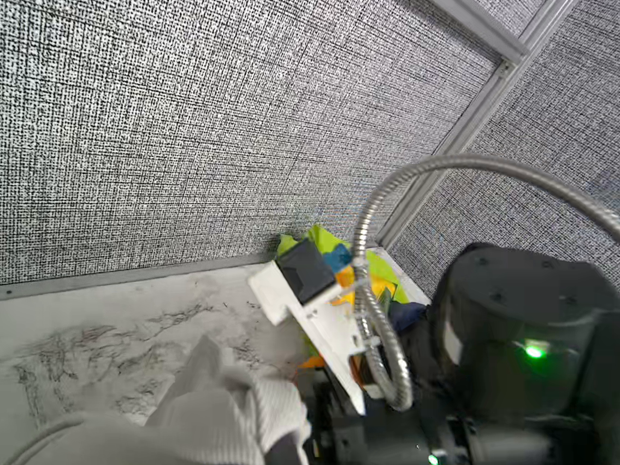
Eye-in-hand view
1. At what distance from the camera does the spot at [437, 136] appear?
85cm
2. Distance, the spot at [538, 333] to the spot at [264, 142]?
46cm
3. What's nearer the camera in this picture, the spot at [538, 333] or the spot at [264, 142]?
The spot at [538, 333]
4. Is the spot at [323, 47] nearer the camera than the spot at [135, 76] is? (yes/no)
No
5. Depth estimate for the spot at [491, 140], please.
84cm
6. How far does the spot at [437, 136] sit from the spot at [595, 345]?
73cm
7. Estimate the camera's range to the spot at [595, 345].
18cm
